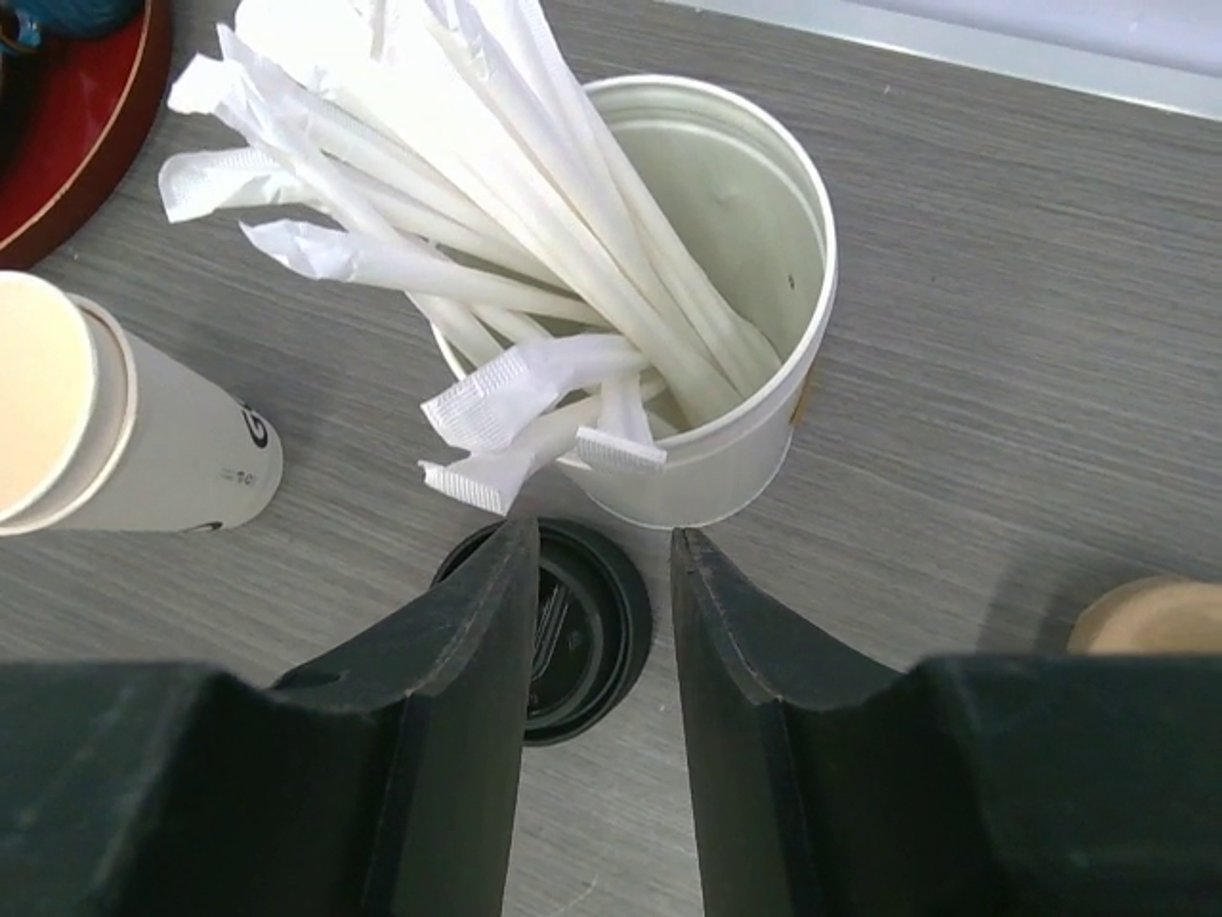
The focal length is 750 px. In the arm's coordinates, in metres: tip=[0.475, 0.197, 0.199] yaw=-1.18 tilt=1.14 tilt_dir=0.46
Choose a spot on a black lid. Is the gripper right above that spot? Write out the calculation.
Black lid: pixel (596, 616)
Spot straight below the gripper: (669, 608)
Error right in the image ≈ -0.023 m
Error up in the image ≈ -0.006 m
Image right, in the arm's axes = (cos(yaw), sin(yaw)) = (cos(-1.18), sin(-1.18)) = (0.381, -0.925)
Image up, in the arm's axes = (-sin(yaw), cos(yaw)) = (0.925, 0.381)
Move = error right × image right + error up × image up = -0.023 × (0.381, -0.925) + (-0.006) × (0.925, 0.381) = (-0.014, 0.019) m
Goal = tip + move = (0.475, 0.197) + (-0.014, 0.019) = (0.461, 0.216) m
Length of the move = √((-0.014)² + 0.019²) = 0.024 m
Lined up (within 0.02 m)? 0.024 ≥ 0.02, so no
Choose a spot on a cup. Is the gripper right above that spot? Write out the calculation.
Cup: pixel (121, 440)
Spot straight below the gripper: (669, 608)
Error right in the image ≈ -0.175 m
Error up in the image ≈ 0.048 m
Image right, in the arm's axes = (cos(yaw), sin(yaw)) = (cos(-1.18), sin(-1.18)) = (0.381, -0.925)
Image up, in the arm's axes = (-sin(yaw), cos(yaw)) = (0.925, 0.381)
Move = error right × image right + error up × image up = -0.175 × (0.381, -0.925) + 0.048 × (0.925, 0.381) = (-0.022, 0.180) m
Goal = tip + move = (0.475, 0.197) + (-0.022, 0.180) = (0.453, 0.377) m
Length of the move = √((-0.022)² + 0.180²) = 0.181 m
Lined up (within 0.02 m)? 0.181 ≥ 0.02, so no
